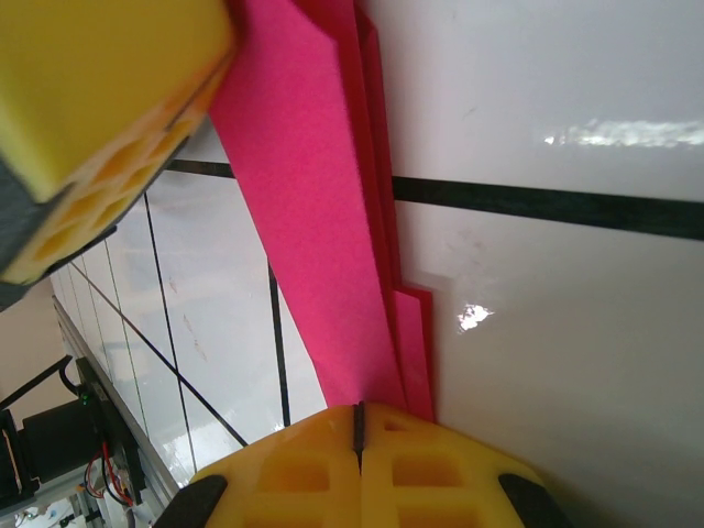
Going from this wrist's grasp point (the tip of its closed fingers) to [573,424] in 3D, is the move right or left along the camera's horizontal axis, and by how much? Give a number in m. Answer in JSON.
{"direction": "right", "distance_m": 0.029}

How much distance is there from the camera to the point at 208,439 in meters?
0.197

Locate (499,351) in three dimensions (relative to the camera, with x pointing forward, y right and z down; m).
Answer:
(0.066, 0.023, 0.013)

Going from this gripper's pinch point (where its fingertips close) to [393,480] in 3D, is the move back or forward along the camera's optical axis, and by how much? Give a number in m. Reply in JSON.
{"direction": "back", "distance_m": 0.030}

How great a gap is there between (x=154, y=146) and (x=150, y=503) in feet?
1.295

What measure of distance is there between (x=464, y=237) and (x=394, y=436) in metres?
0.036

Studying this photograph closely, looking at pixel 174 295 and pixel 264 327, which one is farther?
pixel 174 295

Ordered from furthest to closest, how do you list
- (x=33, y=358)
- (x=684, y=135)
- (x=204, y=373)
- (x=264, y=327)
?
(x=33, y=358)
(x=204, y=373)
(x=264, y=327)
(x=684, y=135)

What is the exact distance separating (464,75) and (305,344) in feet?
0.222

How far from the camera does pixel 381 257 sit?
0.249 feet

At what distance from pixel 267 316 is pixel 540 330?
8.0 cm

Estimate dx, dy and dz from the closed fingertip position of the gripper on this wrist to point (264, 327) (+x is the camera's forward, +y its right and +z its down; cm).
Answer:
(3.3, -2.7, -1.7)

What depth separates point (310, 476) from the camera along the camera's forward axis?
72 mm

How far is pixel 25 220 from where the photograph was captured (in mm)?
60

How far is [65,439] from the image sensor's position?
391 mm

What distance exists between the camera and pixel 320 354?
9.9 cm

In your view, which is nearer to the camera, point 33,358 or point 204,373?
point 204,373

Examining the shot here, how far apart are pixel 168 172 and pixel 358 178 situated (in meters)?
0.111

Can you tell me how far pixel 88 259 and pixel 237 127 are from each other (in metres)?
0.302

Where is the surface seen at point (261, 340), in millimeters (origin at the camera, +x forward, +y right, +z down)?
(130, -27, 21)

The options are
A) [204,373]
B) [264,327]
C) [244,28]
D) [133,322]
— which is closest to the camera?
[244,28]

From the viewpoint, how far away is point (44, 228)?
6.5cm

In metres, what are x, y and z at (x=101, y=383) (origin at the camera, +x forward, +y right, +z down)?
(0.439, -0.254, 0.117)

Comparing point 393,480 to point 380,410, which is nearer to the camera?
point 393,480

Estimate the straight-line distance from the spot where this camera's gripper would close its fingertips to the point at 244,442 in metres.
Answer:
0.086

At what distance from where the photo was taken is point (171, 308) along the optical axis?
19.2cm

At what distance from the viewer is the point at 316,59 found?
0.065m
